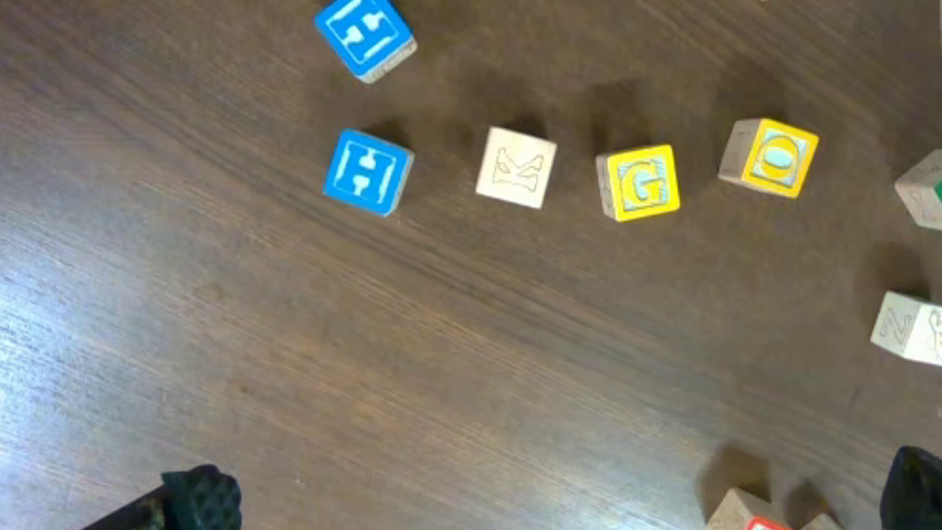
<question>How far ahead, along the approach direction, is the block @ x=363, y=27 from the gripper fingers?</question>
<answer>Roughly 0.21 meters</answer>
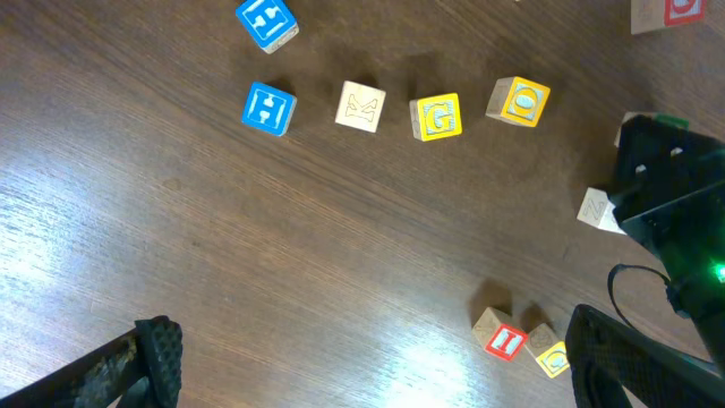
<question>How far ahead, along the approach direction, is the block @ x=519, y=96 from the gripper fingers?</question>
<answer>Roughly 0.21 meters</answer>
